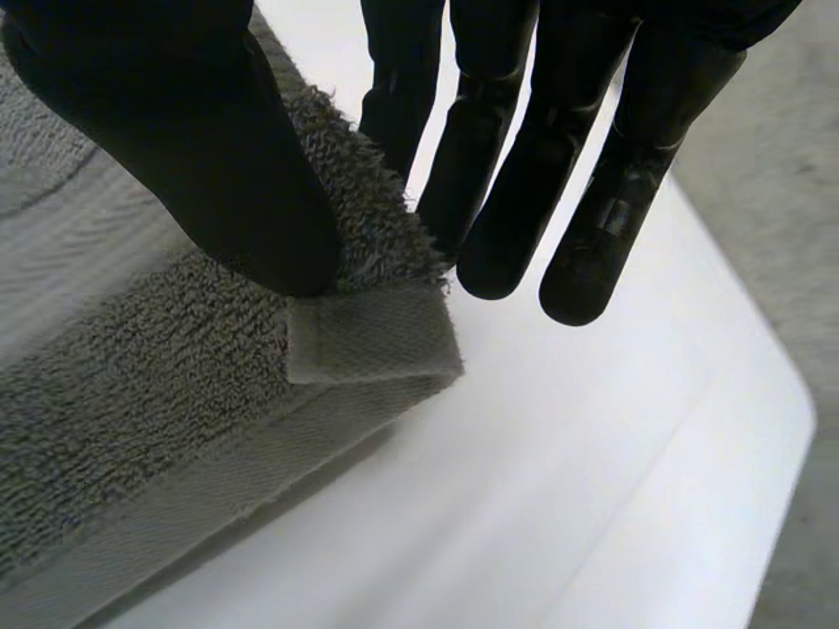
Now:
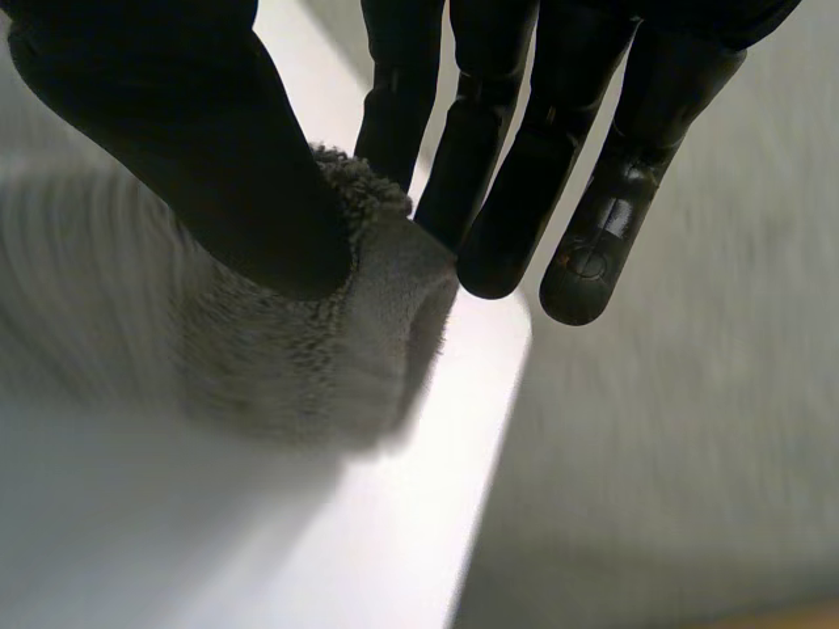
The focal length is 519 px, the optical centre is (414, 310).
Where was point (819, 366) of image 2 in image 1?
out of view
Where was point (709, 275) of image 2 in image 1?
out of view
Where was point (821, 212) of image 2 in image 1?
out of view
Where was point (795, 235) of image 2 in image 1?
out of view
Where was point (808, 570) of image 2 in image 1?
out of view
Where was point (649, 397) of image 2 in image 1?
out of view
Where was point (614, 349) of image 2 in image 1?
out of view
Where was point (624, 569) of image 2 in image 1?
out of view
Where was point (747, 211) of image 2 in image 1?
out of view
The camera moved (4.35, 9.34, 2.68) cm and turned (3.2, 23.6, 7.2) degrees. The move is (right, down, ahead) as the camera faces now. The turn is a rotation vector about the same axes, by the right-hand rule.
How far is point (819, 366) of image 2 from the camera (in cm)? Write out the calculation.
In image 1: out of view, so can't triangulate
Depth ≈ 58.4 cm
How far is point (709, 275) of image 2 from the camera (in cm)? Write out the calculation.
In image 1: out of view, so can't triangulate
Depth ≈ 58.7 cm
